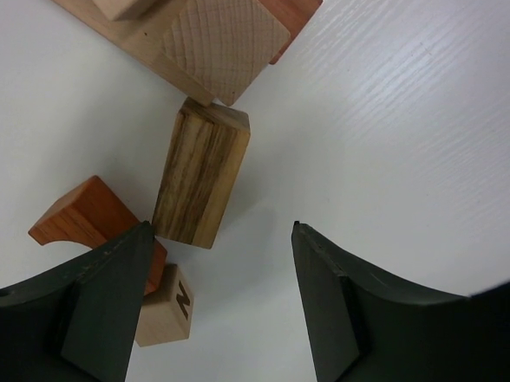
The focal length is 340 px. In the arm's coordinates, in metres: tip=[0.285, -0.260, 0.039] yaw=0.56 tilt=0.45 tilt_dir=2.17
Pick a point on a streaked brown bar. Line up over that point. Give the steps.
Streaked brown bar: pixel (200, 171)
Spot straight below the gripper: (220, 227)
Offset right in the image ≈ -0.008 m
Offset up in the image ≈ 0.027 m
Image right, in the arm's axes = (cos(yaw), sin(yaw)) = (cos(0.56), sin(0.56)) = (0.847, 0.531)
Image up, in the arm's axes = (-sin(yaw), cos(yaw)) = (-0.531, 0.847)
Move = offset right * image right + offset up * image up = -0.008 * (0.847, 0.531) + 0.027 * (-0.531, 0.847) = (-0.021, 0.019) m
New position = tip + move = (0.285, -0.260) + (-0.021, 0.019) = (0.264, -0.241) m
Distance to move = sqrt((-0.021)^2 + 0.019^2) = 0.028 m
Lined up before moving (within 0.02 m)? 0.028 >= 0.02, so no
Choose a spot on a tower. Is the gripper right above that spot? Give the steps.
Tower: pixel (215, 32)
Spot straight below the gripper: (220, 227)
Offset right in the image ≈ 0.001 m
Offset up in the image ≈ 0.079 m
Image right, in the arm's axes = (cos(yaw), sin(yaw)) = (cos(0.56), sin(0.56)) = (0.847, 0.531)
Image up, in the arm's axes = (-sin(yaw), cos(yaw)) = (-0.531, 0.847)
Move = offset right * image right + offset up * image up = 0.001 * (0.847, 0.531) + 0.079 * (-0.531, 0.847) = (-0.041, 0.067) m
New position = tip + move = (0.285, -0.260) + (-0.041, 0.067) = (0.244, -0.193) m
Distance to move = sqrt((-0.041)^2 + 0.067^2) = 0.079 m
Lined up (within 0.02 m)? 0.079 >= 0.02, so no
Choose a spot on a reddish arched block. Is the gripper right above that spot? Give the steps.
Reddish arched block: pixel (84, 212)
Spot straight below the gripper: (220, 227)
Offset right in the image ≈ -0.060 m
Offset up in the image ≈ 0.007 m
Image right, in the arm's axes = (cos(yaw), sin(yaw)) = (cos(0.56), sin(0.56)) = (0.847, 0.531)
Image up, in the arm's axes = (-sin(yaw), cos(yaw)) = (-0.531, 0.847)
Move = offset right * image right + offset up * image up = -0.060 * (0.847, 0.531) + 0.007 * (-0.531, 0.847) = (-0.055, -0.026) m
New position = tip + move = (0.285, -0.260) + (-0.055, -0.026) = (0.230, -0.286) m
Distance to move = sqrt((-0.055)^2 + (-0.026)^2) = 0.061 m
Lined up (within 0.02 m)? 0.061 >= 0.02, so no
